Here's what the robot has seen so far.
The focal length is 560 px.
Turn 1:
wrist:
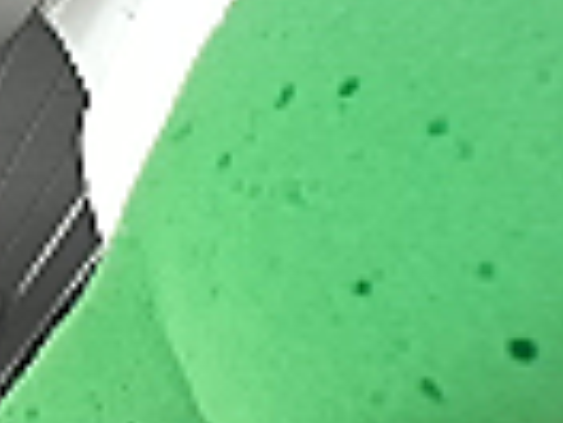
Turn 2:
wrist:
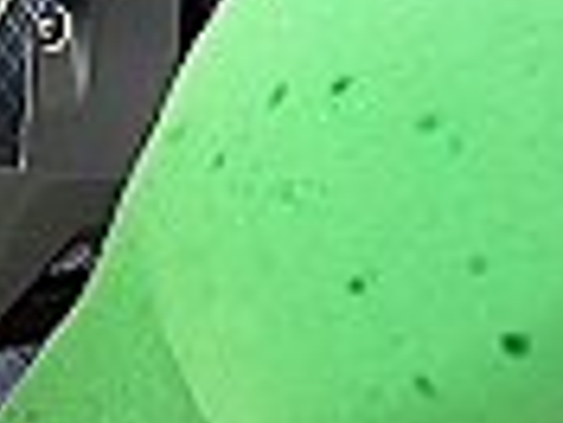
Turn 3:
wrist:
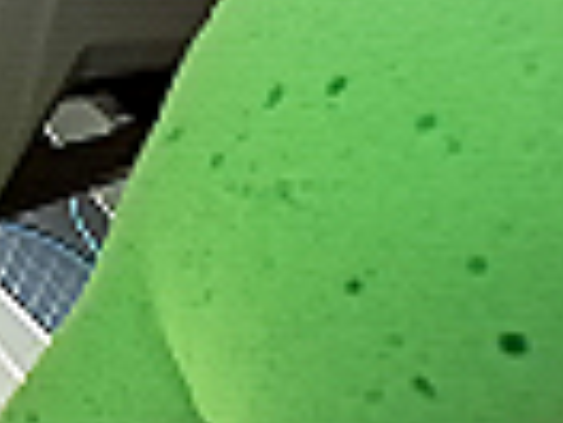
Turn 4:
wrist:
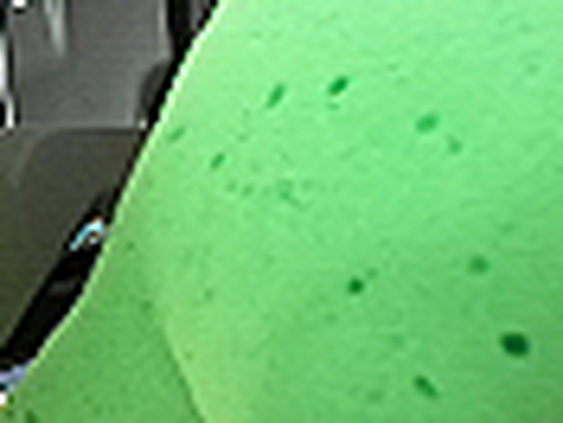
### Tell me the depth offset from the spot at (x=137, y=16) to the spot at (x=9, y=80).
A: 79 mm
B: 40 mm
A

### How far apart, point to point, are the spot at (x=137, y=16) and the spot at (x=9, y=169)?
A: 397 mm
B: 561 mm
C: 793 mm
A

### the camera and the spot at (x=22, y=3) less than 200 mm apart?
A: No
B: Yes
A

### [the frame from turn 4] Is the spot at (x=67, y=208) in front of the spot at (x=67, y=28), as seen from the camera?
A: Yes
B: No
A

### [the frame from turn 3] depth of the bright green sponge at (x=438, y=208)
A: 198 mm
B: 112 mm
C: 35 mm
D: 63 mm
D

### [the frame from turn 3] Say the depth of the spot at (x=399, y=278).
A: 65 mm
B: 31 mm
A

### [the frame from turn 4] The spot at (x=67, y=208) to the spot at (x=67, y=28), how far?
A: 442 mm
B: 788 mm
A

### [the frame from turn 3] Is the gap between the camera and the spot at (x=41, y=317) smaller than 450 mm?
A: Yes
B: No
B

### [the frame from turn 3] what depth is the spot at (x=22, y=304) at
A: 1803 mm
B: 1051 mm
B

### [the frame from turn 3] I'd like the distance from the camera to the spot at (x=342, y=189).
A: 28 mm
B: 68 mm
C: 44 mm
B

